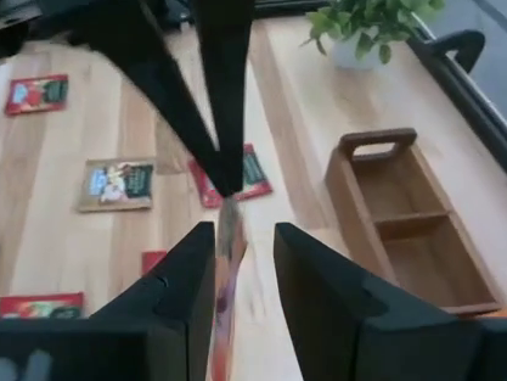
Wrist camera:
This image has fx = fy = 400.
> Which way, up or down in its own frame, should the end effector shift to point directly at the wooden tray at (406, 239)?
down
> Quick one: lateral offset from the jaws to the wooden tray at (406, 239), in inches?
6.5 in right
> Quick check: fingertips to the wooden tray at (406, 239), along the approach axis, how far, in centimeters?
20.8 cm
